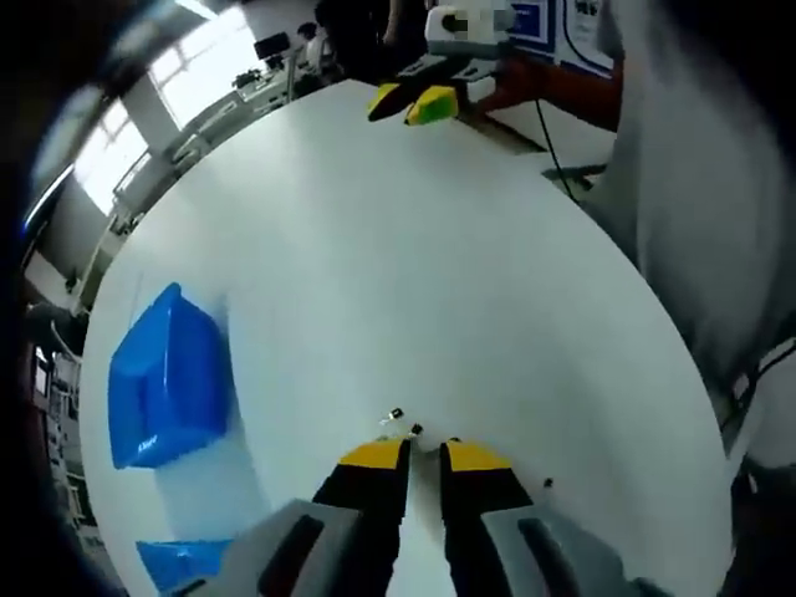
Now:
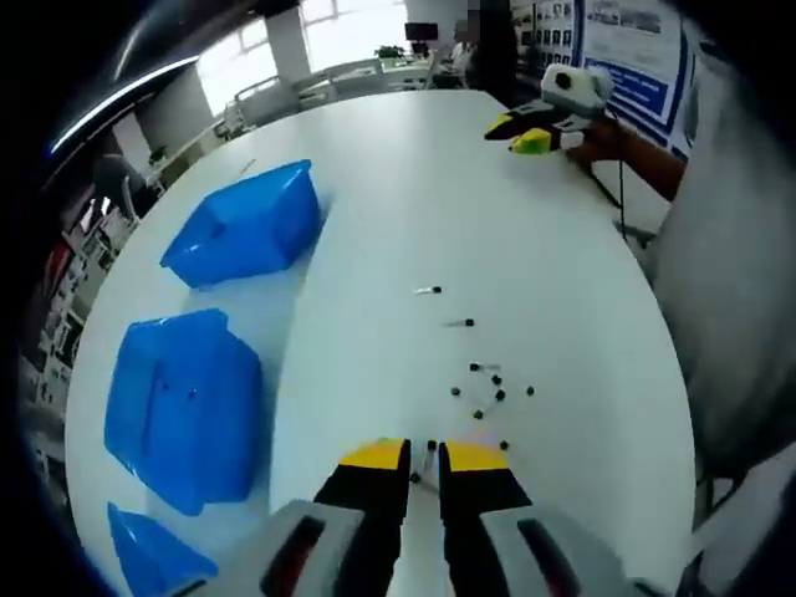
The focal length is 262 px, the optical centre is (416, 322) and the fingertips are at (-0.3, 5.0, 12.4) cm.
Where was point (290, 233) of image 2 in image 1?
[200, 378]
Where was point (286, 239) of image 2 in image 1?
[201, 390]
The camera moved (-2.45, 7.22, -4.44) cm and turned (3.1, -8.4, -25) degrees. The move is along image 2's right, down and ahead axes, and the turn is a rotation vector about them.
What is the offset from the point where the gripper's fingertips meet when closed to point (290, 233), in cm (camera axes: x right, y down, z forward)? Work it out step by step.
Same point in image 1: (200, 378)
Lens distortion: too large to triangulate
Depth by eye ≈ 19.7 cm
Right of the camera ≈ -10.9 cm
Down from the camera ≈ -7.7 cm
Offset = (right, down, depth) - fingertips = (-10.9, -7.7, 19.7) - (-0.3, 5.0, 12.4) = (-10.6, -12.7, 7.3) cm
If I closed now, would that point be between the fingertips? no
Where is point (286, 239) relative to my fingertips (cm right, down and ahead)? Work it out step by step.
Same point in image 1: (201, 390)
Lens distortion: too large to triangulate
Depth by eye ≈ 19.2 cm
Right of the camera ≈ -10.9 cm
Down from the camera ≈ -7.0 cm
Offset = (right, down, depth) - fingertips = (-10.9, -7.0, 19.2) - (-0.3, 5.0, 12.4) = (-10.6, -12.0, 6.8) cm
If I closed now, would that point be between the fingertips? no
